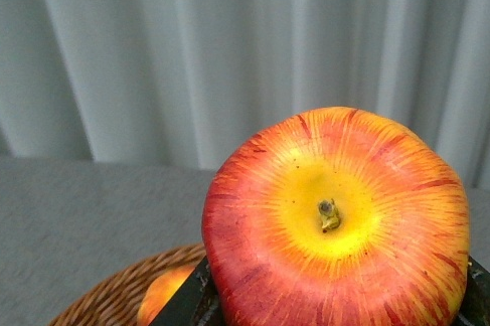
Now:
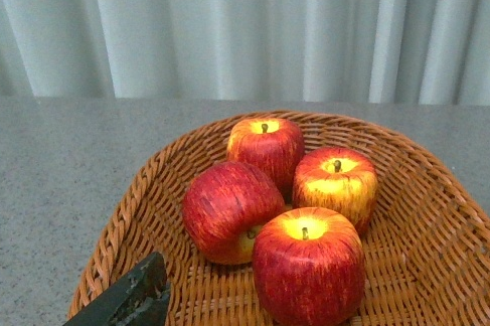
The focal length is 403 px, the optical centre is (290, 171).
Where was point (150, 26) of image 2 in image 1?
[124, 91]
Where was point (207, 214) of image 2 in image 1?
out of view
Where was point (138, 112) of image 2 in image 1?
[108, 186]
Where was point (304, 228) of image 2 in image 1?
out of view
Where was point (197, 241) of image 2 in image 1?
out of view
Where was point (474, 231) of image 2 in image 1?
out of view
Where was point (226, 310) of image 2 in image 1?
out of view
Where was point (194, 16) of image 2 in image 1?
[170, 82]
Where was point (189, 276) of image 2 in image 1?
out of view
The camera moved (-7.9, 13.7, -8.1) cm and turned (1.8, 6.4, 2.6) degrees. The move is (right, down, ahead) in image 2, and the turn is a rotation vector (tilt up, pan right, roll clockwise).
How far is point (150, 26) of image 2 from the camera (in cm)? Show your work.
In image 1: (124, 91)
Lens distortion: small
With the camera's turn undone = (124, 91) rotated by (-1.8, -6.4, -2.6) degrees = (66, 109)
Parallax in x = 66 - 150 = -84 px
Pixels from centre = 66 - 290 = -224 px
Depth = (focal length * move right - pixels from centre * move ahead) / parallax = (403 * (-7.9) - (-224) * (-8.1)) / (-84) = (-3183.7 - 1814.4) / (-84) = -4998.1 / (-84) = 59.5 cm
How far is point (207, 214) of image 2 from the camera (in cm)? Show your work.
In image 1: out of view, so can't triangulate
Depth by eye ≈ 26.2 cm
